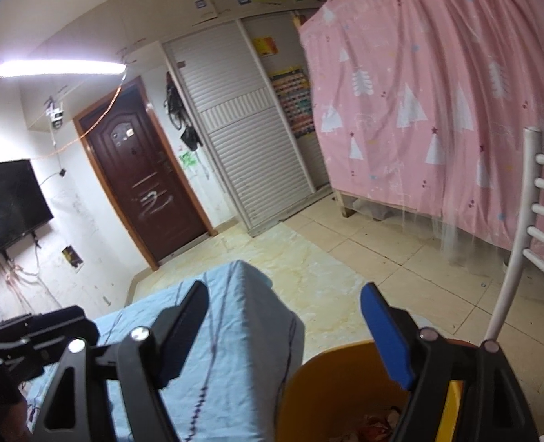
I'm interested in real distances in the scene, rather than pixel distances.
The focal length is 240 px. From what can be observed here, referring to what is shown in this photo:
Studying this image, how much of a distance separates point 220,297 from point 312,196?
2.160 m

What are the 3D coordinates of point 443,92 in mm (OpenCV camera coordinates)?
(723, -559, 727)

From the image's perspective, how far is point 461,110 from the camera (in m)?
0.689

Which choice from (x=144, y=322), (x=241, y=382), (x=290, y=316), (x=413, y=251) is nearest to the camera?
(x=241, y=382)

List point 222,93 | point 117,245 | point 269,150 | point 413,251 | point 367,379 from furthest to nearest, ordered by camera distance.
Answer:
1. point 117,245
2. point 269,150
3. point 222,93
4. point 413,251
5. point 367,379

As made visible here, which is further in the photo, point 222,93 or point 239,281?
point 222,93

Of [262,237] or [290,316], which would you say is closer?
[290,316]

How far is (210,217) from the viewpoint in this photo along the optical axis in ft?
8.973

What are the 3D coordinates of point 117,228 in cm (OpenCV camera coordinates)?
(-176.4, 8.0, 235.6)

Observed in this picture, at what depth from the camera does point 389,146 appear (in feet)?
3.819

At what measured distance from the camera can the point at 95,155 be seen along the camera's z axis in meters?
2.115

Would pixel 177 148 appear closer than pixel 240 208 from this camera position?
No

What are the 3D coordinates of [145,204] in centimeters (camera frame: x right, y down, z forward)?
(-144.2, -19.7, 248.0)

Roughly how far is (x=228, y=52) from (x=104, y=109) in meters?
1.518

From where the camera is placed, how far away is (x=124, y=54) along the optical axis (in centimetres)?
139.5

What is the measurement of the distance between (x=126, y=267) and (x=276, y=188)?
199.3 centimetres

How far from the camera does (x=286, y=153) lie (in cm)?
218.5

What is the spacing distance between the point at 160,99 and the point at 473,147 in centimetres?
268.5

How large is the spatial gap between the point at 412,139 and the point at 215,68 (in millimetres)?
1692

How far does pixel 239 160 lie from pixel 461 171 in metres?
1.704

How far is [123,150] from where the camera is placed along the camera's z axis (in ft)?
7.428

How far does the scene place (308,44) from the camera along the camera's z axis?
1377 millimetres

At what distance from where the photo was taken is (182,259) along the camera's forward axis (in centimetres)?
254.3
